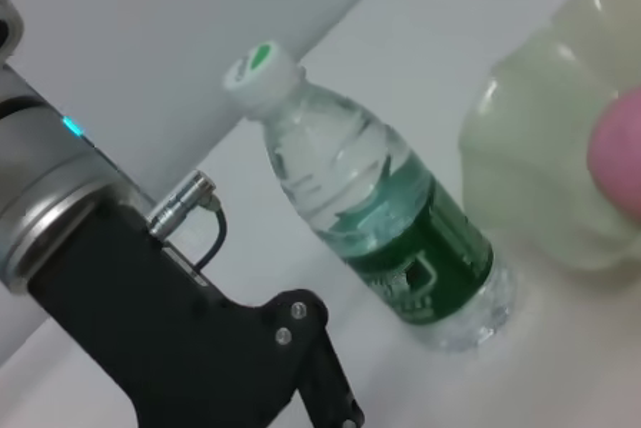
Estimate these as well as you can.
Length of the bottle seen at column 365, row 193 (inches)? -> ~7.1 in.
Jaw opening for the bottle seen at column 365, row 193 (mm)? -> ~56 mm.
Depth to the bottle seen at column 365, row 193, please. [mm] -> ~378 mm.
